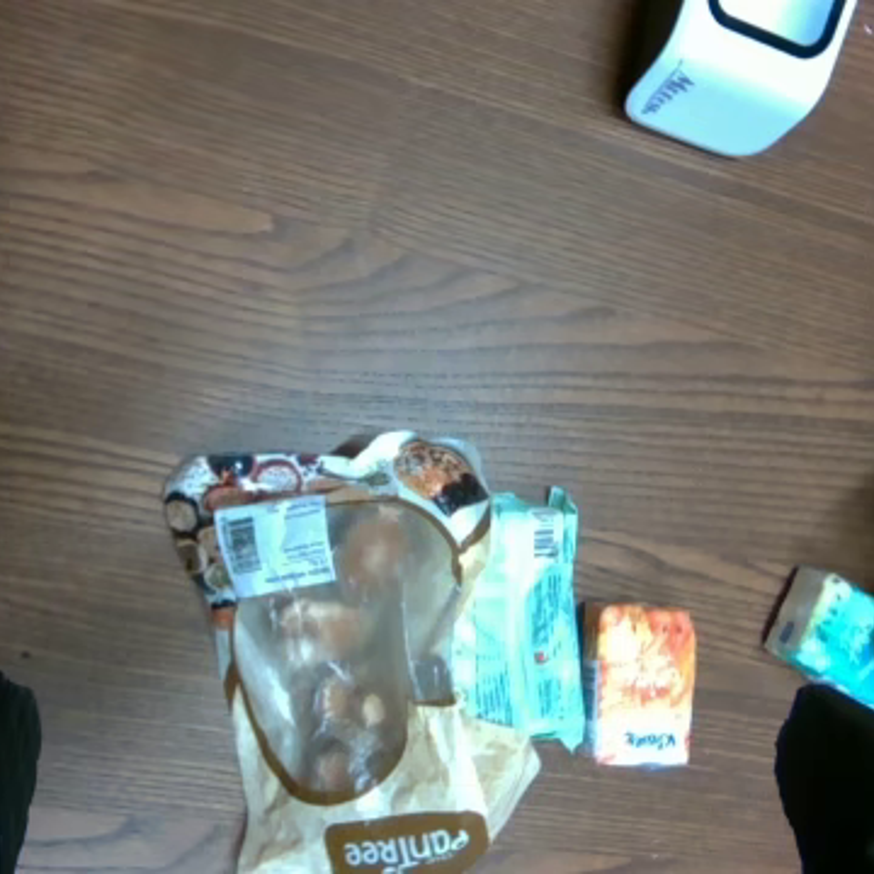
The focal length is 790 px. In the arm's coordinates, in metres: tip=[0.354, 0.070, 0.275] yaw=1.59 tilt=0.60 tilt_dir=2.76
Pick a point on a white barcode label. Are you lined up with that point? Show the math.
White barcode label: pixel (277, 554)
Where the gripper would land if it went straight down: (244, 569)
Offset right in the picture ~ 0.014 m
Offset up in the picture ~ 0.007 m
Picture right, in the arm's axes = (cos(yaw), sin(yaw)) = (cos(1.59), sin(1.59)) = (-0.019, 1.000)
Picture up, in the arm's axes = (-sin(yaw), cos(yaw)) = (-1.000, -0.019)
Move = offset right * picture right + offset up * picture up = 0.014 * (-0.019, 1.000) + 0.007 * (-1.000, -0.019) = (-0.007, 0.014) m
New position = tip + move = (0.354, 0.070) + (-0.007, 0.014) = (0.347, 0.084) m
Length of the move = sqrt((-0.007)**2 + 0.014**2) = 0.016 m
Lined up (within 0.02 m)? 0.016 < 0.02, so yes
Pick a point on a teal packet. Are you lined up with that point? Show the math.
Teal packet: pixel (513, 634)
Where the gripper would land if it went straight down: (244, 569)
Offset right in the picture ~ 0.127 m
Offset up in the picture ~ -0.032 m
Picture right, in the arm's axes = (cos(yaw), sin(yaw)) = (cos(1.59), sin(1.59)) = (-0.019, 1.000)
Picture up, in the arm's axes = (-sin(yaw), cos(yaw)) = (-1.000, -0.019)
Move = offset right * picture right + offset up * picture up = 0.127 * (-0.019, 1.000) + (-0.032) * (-1.000, -0.019) = (0.030, 0.128) m
New position = tip + move = (0.354, 0.070) + (0.030, 0.128) = (0.384, 0.198) m
Length of the move = sqrt(0.030**2 + 0.128**2) = 0.131 m
Lined up (within 0.02 m)? 0.131 >= 0.02, so no
